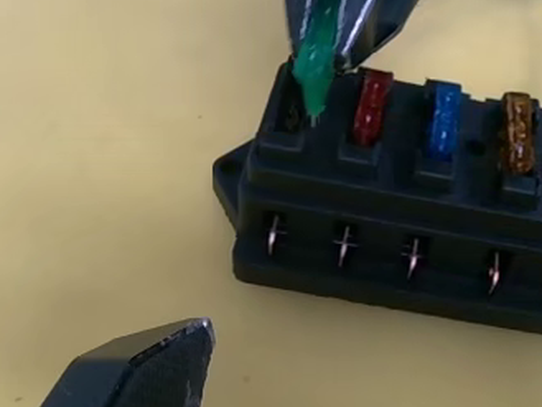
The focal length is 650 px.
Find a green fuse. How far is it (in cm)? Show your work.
Location: (317, 68)
Edge pixels: (309, 116), (318, 1)
Size in pixels = √((318 - 309)² + (116 - 1)²) = 115 px
Physical size ≈ 2.1 cm
Distance = focal length · physical size / size in pixels = 650 · 2.1 / 115 = 11.9 cm
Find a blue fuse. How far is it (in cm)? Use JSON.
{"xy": [443, 117], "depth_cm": 14.0}
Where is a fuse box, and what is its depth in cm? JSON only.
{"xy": [455, 233], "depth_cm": 13.8}
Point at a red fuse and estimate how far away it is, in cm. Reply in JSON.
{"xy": [374, 107], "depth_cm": 13.8}
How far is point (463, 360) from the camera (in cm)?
14.8
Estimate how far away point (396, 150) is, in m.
0.140
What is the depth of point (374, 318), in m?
0.152
